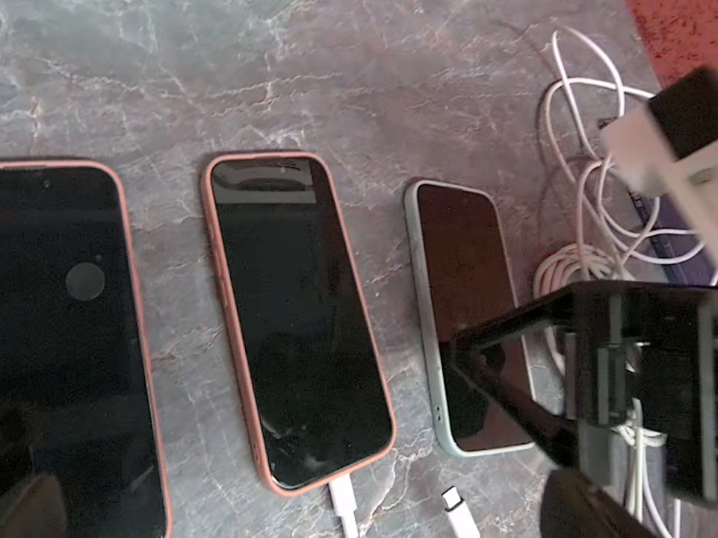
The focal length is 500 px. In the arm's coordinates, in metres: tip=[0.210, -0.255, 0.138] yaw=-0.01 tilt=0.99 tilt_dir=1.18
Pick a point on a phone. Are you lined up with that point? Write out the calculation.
Phone: pixel (35, 374)
Where the gripper would land if lowered vertically: (144, 472)
Offset right in the picture ≈ -0.043 m
Offset up in the picture ≈ 0.031 m
Picture right, in the arm's axes = (cos(yaw), sin(yaw)) = (cos(-0.01), sin(-0.01)) = (1.000, -0.010)
Picture up, in the arm's axes = (-sin(yaw), cos(yaw)) = (0.010, 1.000)
Move = offset right × picture right + offset up × picture up = -0.043 × (1.000, -0.010) + 0.031 × (0.010, 1.000) = (-0.043, 0.031) m
New position = tip + move = (0.210, -0.255) + (-0.043, 0.031) = (0.167, -0.224) m
Length of the move = √((-0.043)² + 0.031²) = 0.053 m
Lined up (within 0.02 m)? 0.053 ≥ 0.02, so no
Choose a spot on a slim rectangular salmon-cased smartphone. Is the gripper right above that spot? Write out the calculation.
Slim rectangular salmon-cased smartphone: pixel (304, 350)
Where the gripper would land if lowered vertically: (144, 472)
Offset right in the picture ≈ 0.071 m
Offset up in the picture ≈ 0.048 m
Picture right, in the arm's axes = (cos(yaw), sin(yaw)) = (cos(-0.01), sin(-0.01)) = (1.000, -0.010)
Picture up, in the arm's axes = (-sin(yaw), cos(yaw)) = (0.010, 1.000)
Move = offset right × picture right + offset up × picture up = 0.071 × (1.000, -0.010) + 0.048 × (0.010, 1.000) = (0.071, 0.047) m
New position = tip + move = (0.210, -0.255) + (0.071, 0.047) = (0.281, -0.208) m
Length of the move = √(0.071² + 0.047²) = 0.085 m
Lined up (within 0.02 m)? 0.085 ≥ 0.02, so no
